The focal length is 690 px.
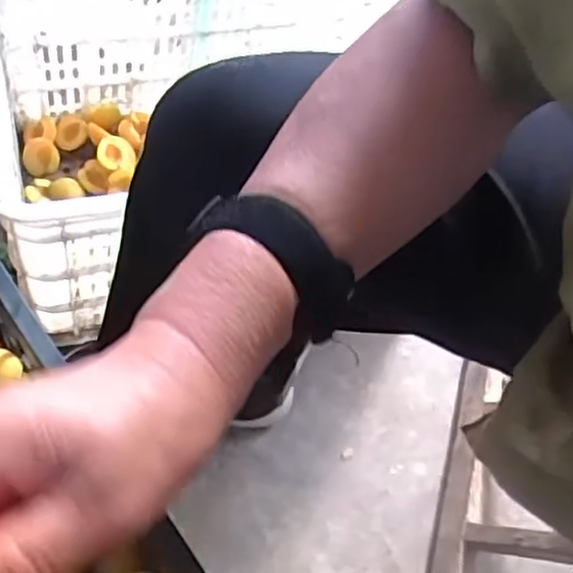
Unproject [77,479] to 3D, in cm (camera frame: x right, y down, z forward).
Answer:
(-6.4, 5.8, 19.8)

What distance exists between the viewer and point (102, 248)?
64.1 centimetres

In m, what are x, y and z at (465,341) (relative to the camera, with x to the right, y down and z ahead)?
(0.104, 0.034, 0.463)

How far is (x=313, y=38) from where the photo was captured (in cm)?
91.5

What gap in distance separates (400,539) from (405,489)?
5.4cm

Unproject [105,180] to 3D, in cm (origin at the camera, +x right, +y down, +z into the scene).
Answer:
(-23.6, -13.6, 84.9)

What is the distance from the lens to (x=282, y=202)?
0.898 feet

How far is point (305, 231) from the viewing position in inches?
10.55

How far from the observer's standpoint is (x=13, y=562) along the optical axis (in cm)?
18.7

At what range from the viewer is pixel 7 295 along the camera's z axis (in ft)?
1.615

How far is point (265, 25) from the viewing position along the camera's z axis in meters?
0.874

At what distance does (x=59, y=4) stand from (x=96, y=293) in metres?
0.339

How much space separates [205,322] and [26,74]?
2.291ft

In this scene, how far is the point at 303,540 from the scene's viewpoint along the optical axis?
0.732m

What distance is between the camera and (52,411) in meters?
0.202
